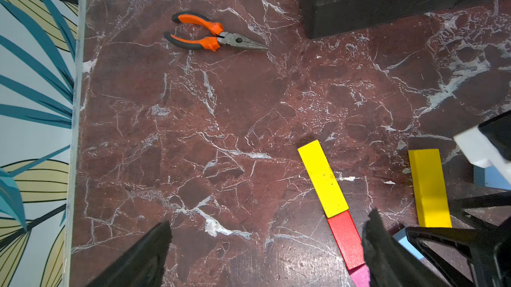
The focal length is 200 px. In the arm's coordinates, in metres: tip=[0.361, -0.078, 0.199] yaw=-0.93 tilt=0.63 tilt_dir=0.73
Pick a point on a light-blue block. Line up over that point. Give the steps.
Light-blue block: at (488, 178)
Where the gripper would land: (274, 179)
Gap right in the image ≈ 0.260 m
Gap up in the image ≈ 0.006 m
Image right, in the arm's axes = (cos(yaw), sin(yaw)) = (cos(-0.93), sin(-0.93)) = (0.598, -0.802)
Image up, in the arm's axes = (-sin(yaw), cos(yaw)) = (0.802, 0.598)
Move = gap right · image right + gap up · image up = 0.260 · (0.598, -0.802) + 0.006 · (0.802, 0.598) = (0.160, -0.205) m
Target = tip + move = (0.361, -0.078) + (0.160, -0.205) = (0.521, -0.283) m
Length of the move = √(0.160² + (-0.205)²) = 0.260 m
Lined up before moving (within 0.02 m)? 0.260 ≥ 0.02, so no
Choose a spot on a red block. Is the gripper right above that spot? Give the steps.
Red block: at (342, 225)
Where the gripper would land: (274, 179)
Gap right in the image ≈ 0.086 m
Gap up in the image ≈ -0.050 m
Image right, in the arm's axes = (cos(yaw), sin(yaw)) = (cos(-0.93), sin(-0.93)) = (0.598, -0.802)
Image up, in the arm's axes = (-sin(yaw), cos(yaw)) = (0.802, 0.598)
Move = gap right · image right + gap up · image up = 0.086 · (0.598, -0.802) + (-0.050) · (0.802, 0.598) = (0.011, -0.099) m
Target = tip + move = (0.361, -0.078) + (0.011, -0.099) = (0.372, -0.177) m
Length of the move = √(0.011² + (-0.099)²) = 0.100 m
Lined up (within 0.02 m)? 0.100 ≥ 0.02, so no
